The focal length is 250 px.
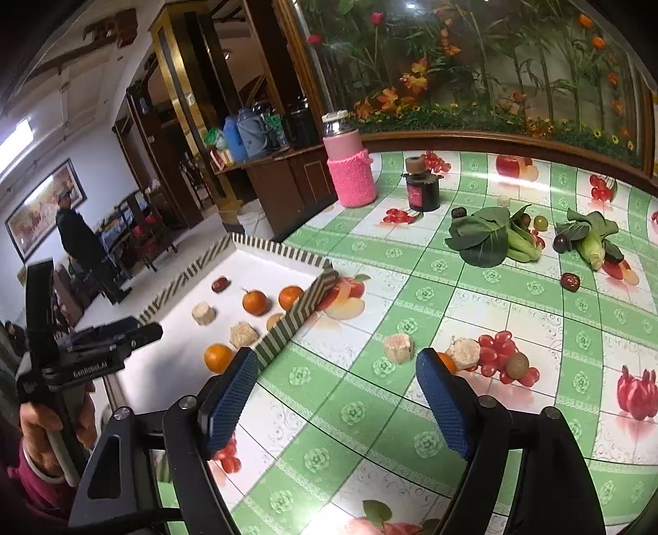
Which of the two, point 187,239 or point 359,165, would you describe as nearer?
point 359,165

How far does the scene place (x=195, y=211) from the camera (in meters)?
3.306

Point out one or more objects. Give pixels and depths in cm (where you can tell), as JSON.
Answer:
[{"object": "dark jar", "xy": [422, 191], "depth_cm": 37.6}, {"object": "red date", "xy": [571, 282]}, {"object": "person", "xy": [78, 243]}, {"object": "pink bottle", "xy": [350, 173], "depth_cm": 42.0}, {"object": "orange", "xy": [446, 362]}, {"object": "brown fruit", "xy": [517, 365], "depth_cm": 15.8}]

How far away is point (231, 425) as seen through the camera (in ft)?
0.244

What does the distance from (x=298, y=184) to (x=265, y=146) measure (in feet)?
1.144

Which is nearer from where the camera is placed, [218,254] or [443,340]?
[443,340]

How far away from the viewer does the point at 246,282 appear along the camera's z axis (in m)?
0.355

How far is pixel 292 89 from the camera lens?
1.222m

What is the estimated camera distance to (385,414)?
0.184 metres

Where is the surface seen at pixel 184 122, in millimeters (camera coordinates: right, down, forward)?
(-1326, -1403, 1587)

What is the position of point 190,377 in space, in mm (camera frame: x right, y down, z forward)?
(-173, 112, 250)

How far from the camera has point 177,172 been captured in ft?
9.510

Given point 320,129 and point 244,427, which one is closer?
point 244,427

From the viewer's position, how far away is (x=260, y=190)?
62.72 inches

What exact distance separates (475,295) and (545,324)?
0.088 meters

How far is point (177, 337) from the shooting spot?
302mm

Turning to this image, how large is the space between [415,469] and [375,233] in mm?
322

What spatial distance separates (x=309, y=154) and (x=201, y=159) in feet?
4.033
